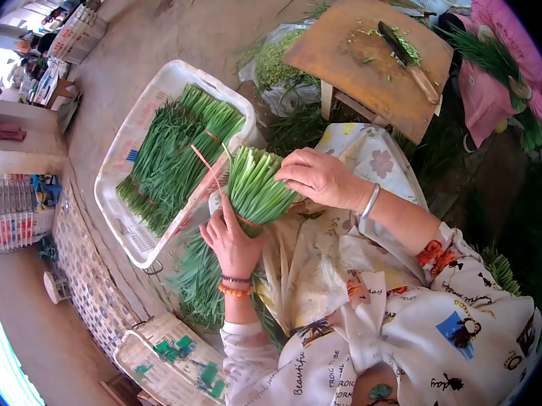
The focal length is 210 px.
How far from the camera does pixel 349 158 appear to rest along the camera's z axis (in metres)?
0.455

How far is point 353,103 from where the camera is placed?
1.785 ft

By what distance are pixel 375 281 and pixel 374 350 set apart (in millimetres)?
115

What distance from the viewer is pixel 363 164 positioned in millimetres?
439

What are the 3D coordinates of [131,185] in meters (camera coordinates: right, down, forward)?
(-0.634, -0.083, 0.794)

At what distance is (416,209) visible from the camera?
25.1cm

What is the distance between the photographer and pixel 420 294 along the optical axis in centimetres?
17.2

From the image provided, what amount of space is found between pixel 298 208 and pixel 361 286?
0.875 feet

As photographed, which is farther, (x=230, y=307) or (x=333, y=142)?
(x=333, y=142)

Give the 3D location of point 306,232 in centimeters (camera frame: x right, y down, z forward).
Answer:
(8.0, 6.8, 46.7)

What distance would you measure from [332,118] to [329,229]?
1.725 ft

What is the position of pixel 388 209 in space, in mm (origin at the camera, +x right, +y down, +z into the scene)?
(161, 8, 251)

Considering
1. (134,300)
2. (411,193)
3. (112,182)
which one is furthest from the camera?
(134,300)

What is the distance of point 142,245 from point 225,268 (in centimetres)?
60.8

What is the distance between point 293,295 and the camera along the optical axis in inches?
14.48

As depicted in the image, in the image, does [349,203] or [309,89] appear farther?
[309,89]

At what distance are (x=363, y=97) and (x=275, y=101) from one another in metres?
0.496

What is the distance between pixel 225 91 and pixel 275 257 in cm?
46.0

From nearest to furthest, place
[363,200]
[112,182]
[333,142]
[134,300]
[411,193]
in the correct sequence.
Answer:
[363,200], [411,193], [333,142], [112,182], [134,300]

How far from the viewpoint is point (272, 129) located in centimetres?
85.7

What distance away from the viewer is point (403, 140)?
669mm

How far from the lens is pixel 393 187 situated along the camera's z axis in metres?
0.369

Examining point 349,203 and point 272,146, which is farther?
point 272,146
